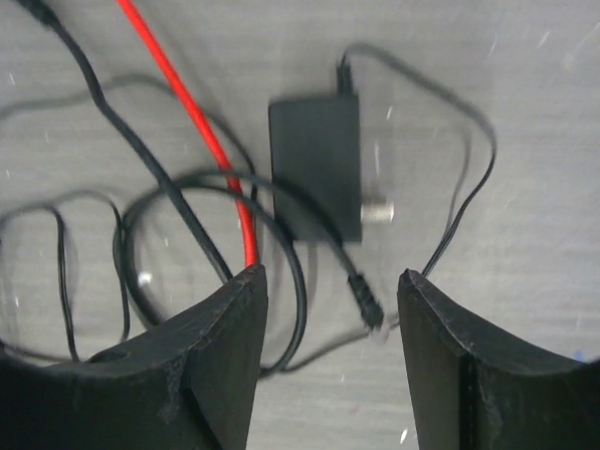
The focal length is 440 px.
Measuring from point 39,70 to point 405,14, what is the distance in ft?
0.656

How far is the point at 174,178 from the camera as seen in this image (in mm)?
252

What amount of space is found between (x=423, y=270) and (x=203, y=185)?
0.432 feet

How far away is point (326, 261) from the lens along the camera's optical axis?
9.84 inches

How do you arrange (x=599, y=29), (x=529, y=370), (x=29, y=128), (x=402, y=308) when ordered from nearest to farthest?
1. (x=529, y=370)
2. (x=402, y=308)
3. (x=599, y=29)
4. (x=29, y=128)

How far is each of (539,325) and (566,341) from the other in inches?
0.75

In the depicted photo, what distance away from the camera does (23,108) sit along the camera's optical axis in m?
0.256

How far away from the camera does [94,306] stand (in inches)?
10.78

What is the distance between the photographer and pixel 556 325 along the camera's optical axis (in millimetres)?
239

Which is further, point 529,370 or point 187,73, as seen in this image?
point 187,73

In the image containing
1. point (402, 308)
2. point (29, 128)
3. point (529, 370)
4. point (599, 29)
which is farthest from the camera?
point (29, 128)

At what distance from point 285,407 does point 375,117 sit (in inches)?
7.19

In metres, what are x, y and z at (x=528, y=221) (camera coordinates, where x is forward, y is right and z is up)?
(0.230, 0.127, 0.002)

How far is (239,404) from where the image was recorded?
10.6 centimetres

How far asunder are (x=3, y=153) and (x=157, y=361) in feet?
0.809

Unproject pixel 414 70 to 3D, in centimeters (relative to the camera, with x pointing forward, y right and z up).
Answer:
(22.4, 6.1, 8.1)

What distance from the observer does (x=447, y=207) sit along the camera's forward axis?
0.235 metres

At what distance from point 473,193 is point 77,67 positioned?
22.7 centimetres

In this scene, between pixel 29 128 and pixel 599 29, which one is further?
pixel 29 128

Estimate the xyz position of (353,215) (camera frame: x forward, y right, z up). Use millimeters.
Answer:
(211, 26, 5)

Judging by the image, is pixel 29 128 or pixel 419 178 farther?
pixel 29 128

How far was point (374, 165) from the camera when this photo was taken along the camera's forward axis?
0.774 feet

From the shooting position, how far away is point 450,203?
234 mm
